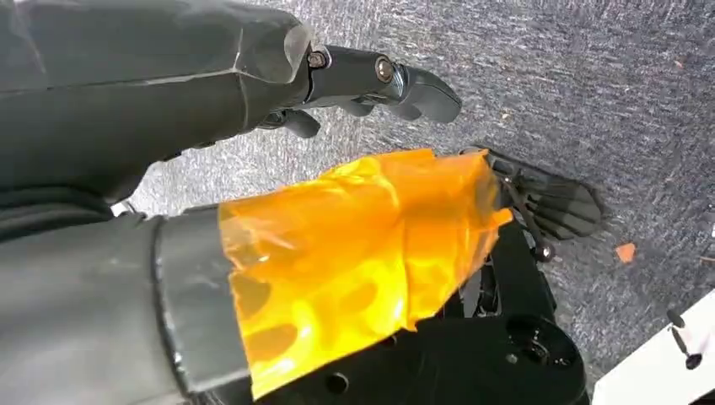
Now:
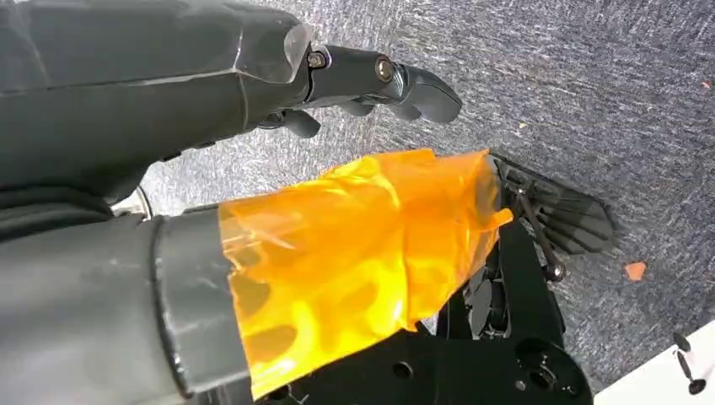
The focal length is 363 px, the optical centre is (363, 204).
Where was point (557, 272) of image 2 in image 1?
[546, 252]
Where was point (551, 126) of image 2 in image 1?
[533, 114]
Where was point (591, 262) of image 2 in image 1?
[582, 247]
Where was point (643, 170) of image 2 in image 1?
[625, 152]
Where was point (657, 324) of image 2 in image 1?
[651, 304]
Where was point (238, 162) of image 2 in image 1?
[227, 173]
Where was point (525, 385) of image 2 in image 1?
[517, 358]
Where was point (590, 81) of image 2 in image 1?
[567, 67]
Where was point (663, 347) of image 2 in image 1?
[659, 327]
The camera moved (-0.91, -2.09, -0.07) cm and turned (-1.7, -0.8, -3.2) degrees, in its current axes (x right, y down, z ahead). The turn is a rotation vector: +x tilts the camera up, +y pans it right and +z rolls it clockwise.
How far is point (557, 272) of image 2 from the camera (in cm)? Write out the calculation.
Same point in image 1: (546, 252)
Lens distortion: small
Without the rotation = (546, 252) rotated by (1.7, 0.8, 3.2) degrees = (549, 252)
Shift in y = 252 - 272 = -20 px
Pixels from centre = 252 - 204 = 48 px
Depth = (focal length * move down - pixels from centre * move ahead) / shift = (363 * (-2.09) - 48 * (-0.07)) / (-20) = (-758.67 - (-3.36)) / (-20) = -755.31 / (-20) = 37.8 cm
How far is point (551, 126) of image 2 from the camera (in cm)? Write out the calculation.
Same point in image 1: (533, 114)
Lens distortion: small
Without the rotation = (533, 114) rotated by (1.7, 0.8, 3.2) degrees = (546, 112)
Shift in y = 112 - 126 = -14 px
Pixels from centre = 112 - 204 = -92 px
Depth = (focal length * move down - pixels from centre * move ahead) / shift = (363 * (-2.09) - (-92) * (-0.07)) / (-14) = (-758.67 - 6.44) / (-14) = -765.11 / (-14) = 54.7 cm
